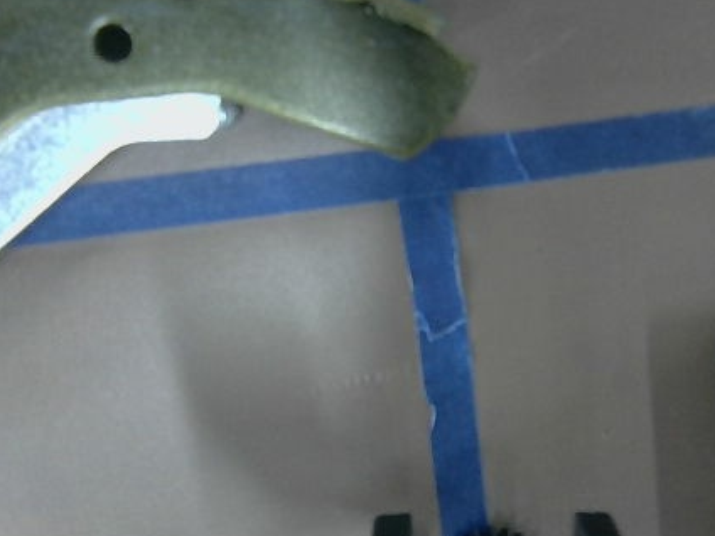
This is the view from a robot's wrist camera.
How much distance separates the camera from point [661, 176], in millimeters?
~147 mm
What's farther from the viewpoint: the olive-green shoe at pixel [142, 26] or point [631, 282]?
Point [631, 282]
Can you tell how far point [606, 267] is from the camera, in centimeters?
~15.1 cm
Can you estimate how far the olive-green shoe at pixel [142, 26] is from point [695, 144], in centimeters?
~10.2 cm
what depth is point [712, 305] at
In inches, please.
~6.0 in
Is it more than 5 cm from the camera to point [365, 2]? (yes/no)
Yes
